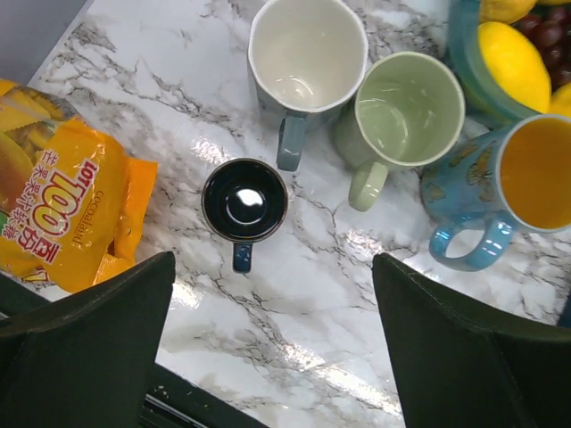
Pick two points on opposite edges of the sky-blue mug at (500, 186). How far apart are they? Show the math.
Physical size ≈ 8.0 cm
Opposite edges: (482, 136), (516, 230)
Size in the image = √((516 − 482)² + (230 − 136)²) = 100 px
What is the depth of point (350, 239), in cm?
34.8
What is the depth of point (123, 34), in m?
0.326
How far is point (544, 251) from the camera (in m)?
0.372
